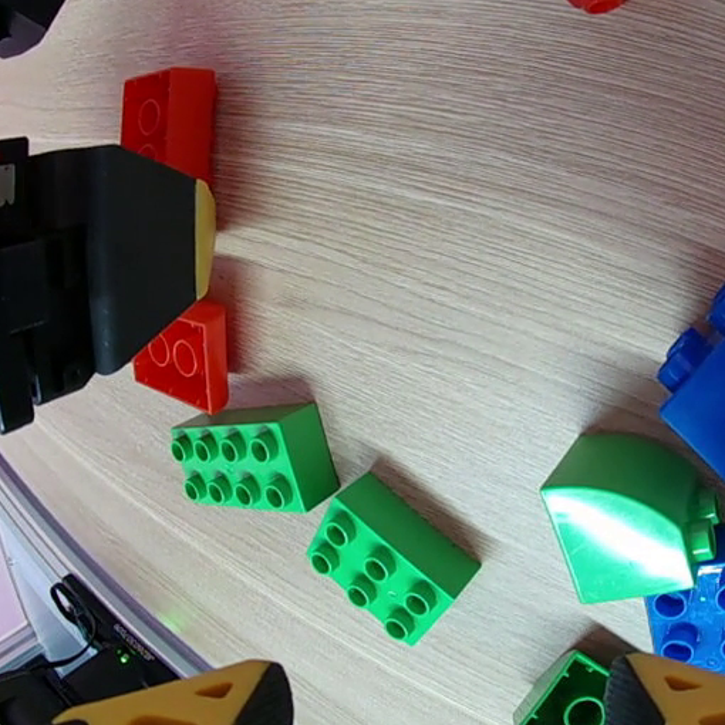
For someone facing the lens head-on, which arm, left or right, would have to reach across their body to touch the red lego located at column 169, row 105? left
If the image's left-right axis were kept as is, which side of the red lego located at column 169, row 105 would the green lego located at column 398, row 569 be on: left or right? right
